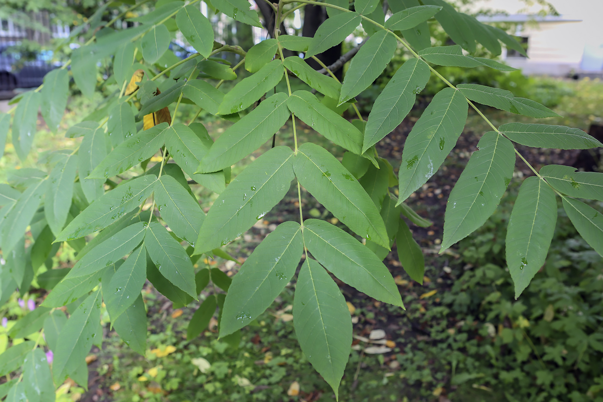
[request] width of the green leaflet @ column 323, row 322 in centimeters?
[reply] 4
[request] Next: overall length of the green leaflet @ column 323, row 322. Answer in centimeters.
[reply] 10
